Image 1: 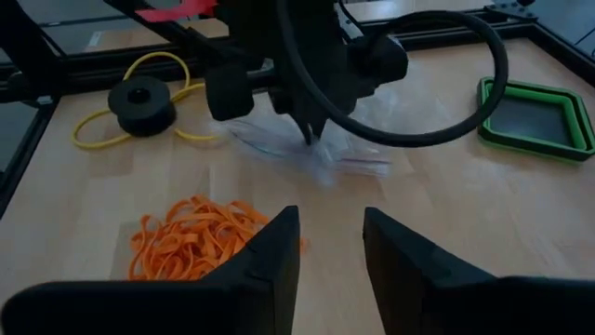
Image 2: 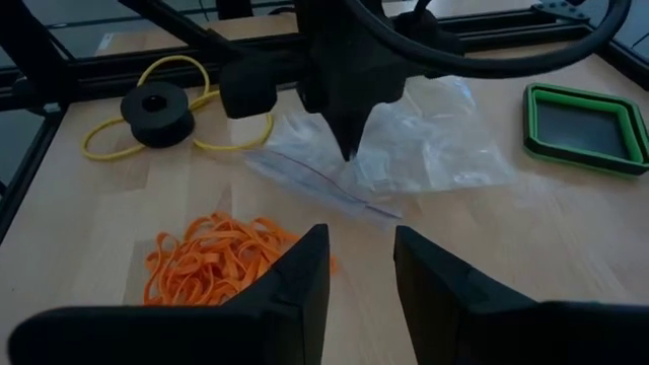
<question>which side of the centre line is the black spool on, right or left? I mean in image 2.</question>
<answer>left</answer>
